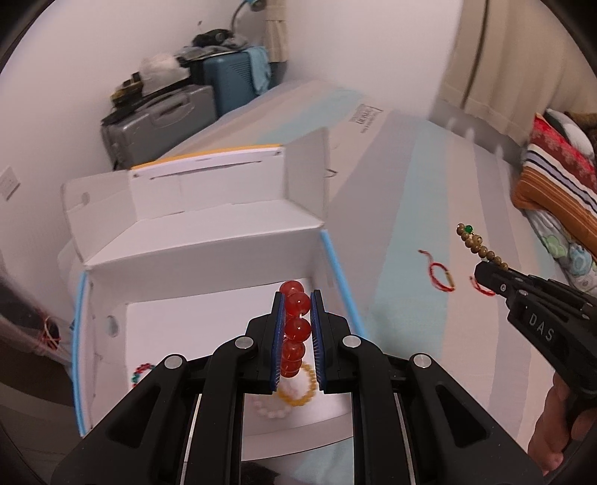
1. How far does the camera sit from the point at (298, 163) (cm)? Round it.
The camera sees the point at (298, 163) at a depth of 37 centimetres.
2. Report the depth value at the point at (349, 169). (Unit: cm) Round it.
The depth of the point at (349, 169) is 59 centimetres.
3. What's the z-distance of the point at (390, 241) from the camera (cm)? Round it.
From where the picture was taken, the point at (390, 241) is about 44 centimetres away.
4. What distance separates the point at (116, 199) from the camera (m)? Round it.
Measured from the camera, the point at (116, 199) is 0.32 metres away.
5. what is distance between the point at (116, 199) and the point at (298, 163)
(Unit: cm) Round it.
The segment joining the point at (116, 199) and the point at (298, 163) has a length of 34 centimetres.
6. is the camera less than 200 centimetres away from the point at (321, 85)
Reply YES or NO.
YES
